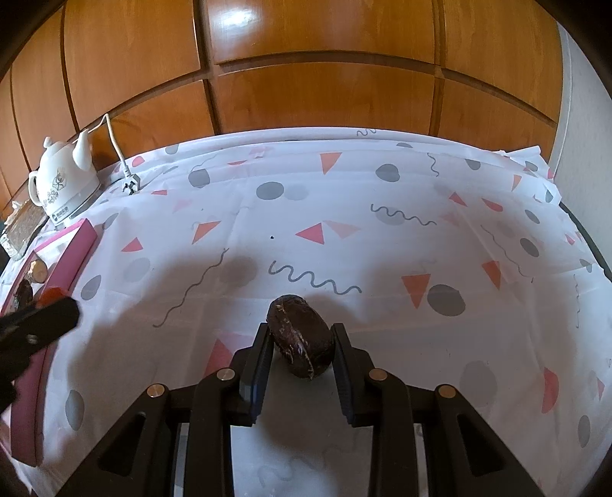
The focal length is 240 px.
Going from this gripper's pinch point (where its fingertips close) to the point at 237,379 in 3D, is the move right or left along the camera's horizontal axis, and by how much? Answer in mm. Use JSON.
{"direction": "left", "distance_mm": 24}

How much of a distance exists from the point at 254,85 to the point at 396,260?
1.137ft

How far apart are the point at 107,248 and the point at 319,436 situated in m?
0.270

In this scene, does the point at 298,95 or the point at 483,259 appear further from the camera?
the point at 298,95

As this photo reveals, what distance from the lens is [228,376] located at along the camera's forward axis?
0.249 ft

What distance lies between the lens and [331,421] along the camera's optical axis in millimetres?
98

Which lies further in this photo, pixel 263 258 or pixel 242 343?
pixel 263 258

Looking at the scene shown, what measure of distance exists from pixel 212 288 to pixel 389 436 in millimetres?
148

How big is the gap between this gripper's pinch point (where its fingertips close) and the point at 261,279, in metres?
0.055

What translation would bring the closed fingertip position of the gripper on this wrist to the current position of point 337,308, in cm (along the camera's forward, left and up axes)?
(1.7, -2.2, 1.0)

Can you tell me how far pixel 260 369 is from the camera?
83 millimetres

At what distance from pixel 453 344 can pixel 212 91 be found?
1.506 feet

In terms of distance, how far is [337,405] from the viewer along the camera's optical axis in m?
0.104

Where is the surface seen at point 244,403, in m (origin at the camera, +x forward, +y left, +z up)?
(0.067, 0.019, -0.046)

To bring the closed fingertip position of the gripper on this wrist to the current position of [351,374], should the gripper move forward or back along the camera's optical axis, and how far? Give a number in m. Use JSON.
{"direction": "back", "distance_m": 0.051}

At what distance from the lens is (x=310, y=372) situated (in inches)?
3.81

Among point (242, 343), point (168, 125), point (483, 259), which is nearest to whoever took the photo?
point (242, 343)

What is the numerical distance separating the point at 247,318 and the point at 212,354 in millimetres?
32

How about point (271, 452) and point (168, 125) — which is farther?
point (168, 125)

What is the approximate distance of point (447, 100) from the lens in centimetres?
27.0

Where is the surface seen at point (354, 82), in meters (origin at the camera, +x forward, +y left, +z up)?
(0.280, -0.084, 0.291)

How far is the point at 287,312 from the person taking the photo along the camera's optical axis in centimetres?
10.7

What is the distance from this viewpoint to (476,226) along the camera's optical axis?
0.194 metres

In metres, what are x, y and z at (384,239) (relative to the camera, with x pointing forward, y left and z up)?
(0.188, -0.070, 0.023)

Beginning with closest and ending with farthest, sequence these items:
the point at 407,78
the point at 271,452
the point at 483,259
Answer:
the point at 271,452 → the point at 483,259 → the point at 407,78

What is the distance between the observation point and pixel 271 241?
19.5 cm

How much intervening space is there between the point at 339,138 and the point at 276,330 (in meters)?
0.342
